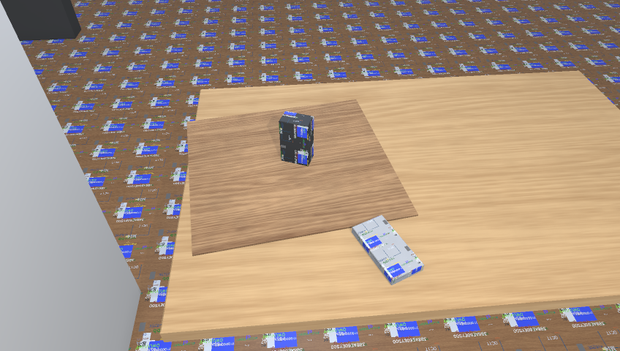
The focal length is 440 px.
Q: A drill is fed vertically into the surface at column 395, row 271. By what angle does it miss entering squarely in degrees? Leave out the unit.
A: 0
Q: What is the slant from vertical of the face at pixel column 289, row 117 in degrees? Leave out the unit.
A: 90
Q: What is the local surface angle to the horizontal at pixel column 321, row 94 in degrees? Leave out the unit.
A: 0
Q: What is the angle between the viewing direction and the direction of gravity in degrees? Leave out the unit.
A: 47
